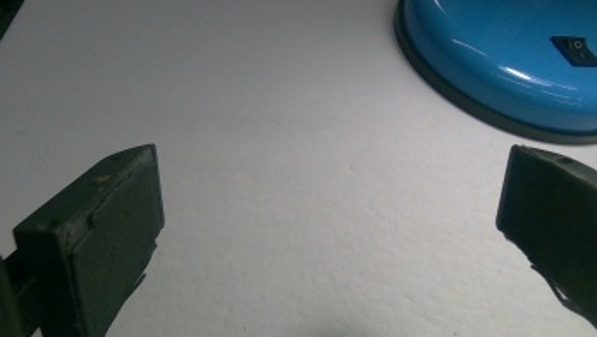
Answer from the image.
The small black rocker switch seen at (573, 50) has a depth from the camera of 18.1 centimeters.
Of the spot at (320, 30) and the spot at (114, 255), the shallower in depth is the spot at (114, 255).
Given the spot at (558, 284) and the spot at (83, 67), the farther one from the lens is the spot at (83, 67).
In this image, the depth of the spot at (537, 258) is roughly 8.2 centimeters.
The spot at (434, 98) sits 18.6 centimeters from the camera.
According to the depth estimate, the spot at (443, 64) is 18.4 centimeters from the camera.
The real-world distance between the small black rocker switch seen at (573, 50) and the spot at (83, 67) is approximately 23.1 centimeters.
